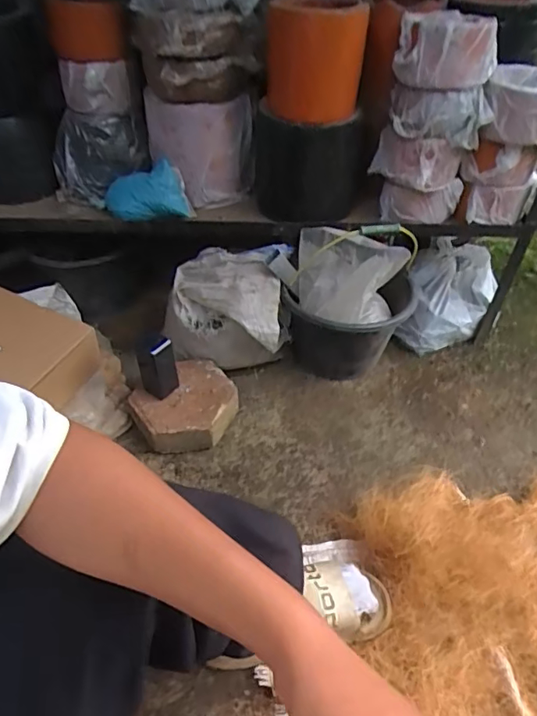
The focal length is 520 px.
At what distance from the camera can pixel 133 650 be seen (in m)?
0.414

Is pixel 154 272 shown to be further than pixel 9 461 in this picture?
Yes

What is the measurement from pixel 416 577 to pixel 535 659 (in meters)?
0.190

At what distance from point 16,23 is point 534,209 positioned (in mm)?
982

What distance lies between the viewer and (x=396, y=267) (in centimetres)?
100.3

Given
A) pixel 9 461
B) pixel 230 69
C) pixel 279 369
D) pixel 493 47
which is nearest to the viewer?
pixel 9 461

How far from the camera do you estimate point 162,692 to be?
0.736 metres

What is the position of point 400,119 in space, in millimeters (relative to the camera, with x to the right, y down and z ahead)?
(250, -451, 973)

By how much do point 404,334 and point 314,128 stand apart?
537 mm

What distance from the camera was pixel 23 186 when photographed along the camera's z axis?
1.032m

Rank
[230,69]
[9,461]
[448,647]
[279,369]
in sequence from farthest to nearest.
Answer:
[279,369] → [230,69] → [448,647] → [9,461]

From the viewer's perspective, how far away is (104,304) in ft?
3.971

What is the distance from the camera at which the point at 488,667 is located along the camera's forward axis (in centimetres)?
71.6

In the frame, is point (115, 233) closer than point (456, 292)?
Yes

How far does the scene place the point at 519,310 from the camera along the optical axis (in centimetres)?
149.3

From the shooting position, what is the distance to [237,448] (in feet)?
3.456

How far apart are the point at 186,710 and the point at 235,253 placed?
30.91 inches

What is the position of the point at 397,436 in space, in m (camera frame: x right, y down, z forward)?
(0.276, 0.167, 1.099)

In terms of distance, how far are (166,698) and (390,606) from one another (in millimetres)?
347

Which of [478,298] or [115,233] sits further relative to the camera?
[478,298]

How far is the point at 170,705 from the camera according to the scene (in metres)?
0.725

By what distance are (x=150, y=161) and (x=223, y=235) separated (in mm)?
201

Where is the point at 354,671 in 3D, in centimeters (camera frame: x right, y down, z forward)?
(4.7, 17.0, 28.0)
